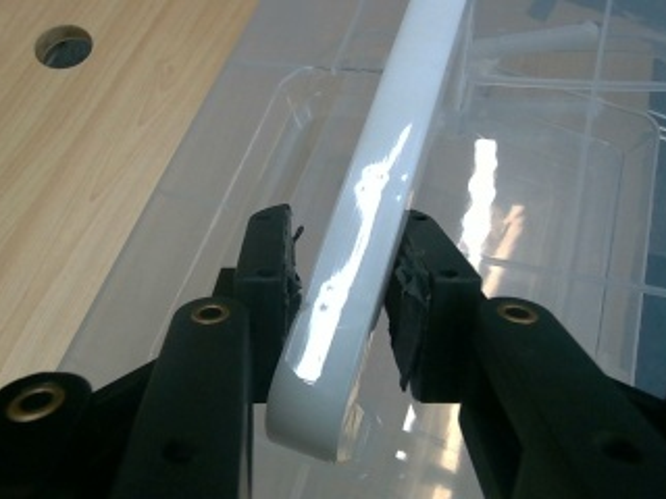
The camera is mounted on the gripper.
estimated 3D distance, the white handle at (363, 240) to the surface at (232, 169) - 29.0 cm.
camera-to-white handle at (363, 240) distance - 9.2 cm.
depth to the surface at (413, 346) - 8.7 cm.
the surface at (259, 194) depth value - 35.7 cm.
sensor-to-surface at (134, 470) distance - 4.7 cm.
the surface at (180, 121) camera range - 37.1 cm.
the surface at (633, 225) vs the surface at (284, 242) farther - The surface at (633, 225).
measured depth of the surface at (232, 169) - 36.1 cm.
